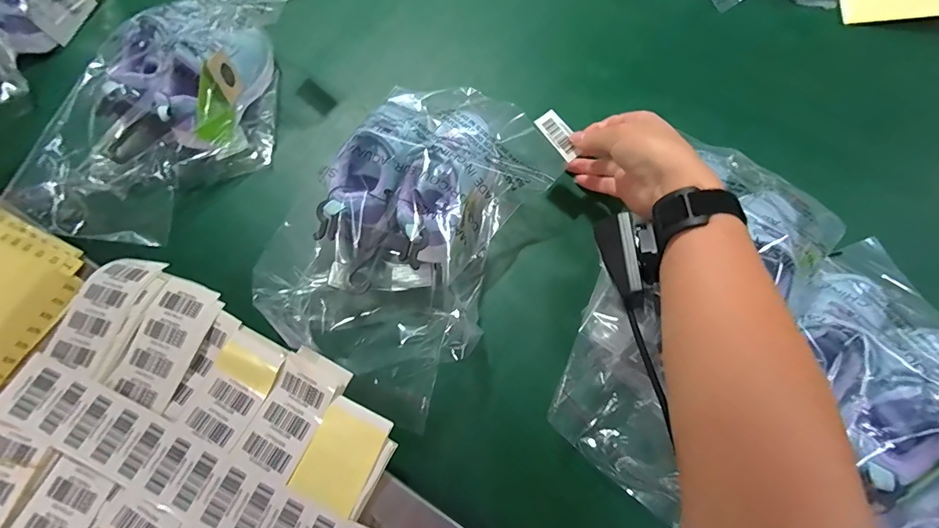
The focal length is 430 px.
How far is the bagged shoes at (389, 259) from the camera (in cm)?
40.2
